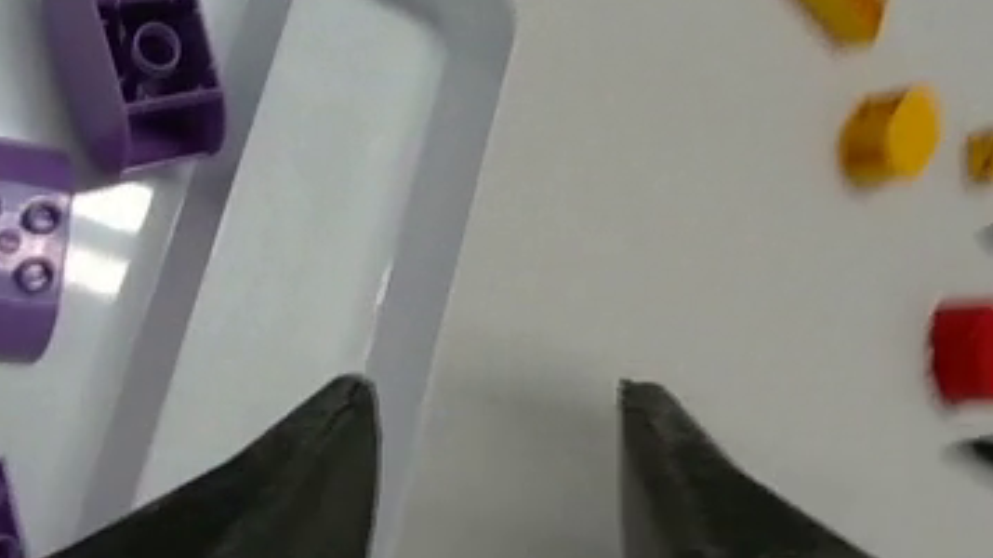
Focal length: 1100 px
From the viewpoint of someone looking back toward the camera, is the tray at (255,272) on their right or left?
A. right B. left
Answer: A.
Swinging the camera left or right would put the purple lego at (124,6) farther from the centre of view. Which is it?
A. left B. right
Answer: B.
Reading the camera's view from left to right, is the gripper reached before the purple lego at (124,6)?
A. no B. yes
Answer: A.
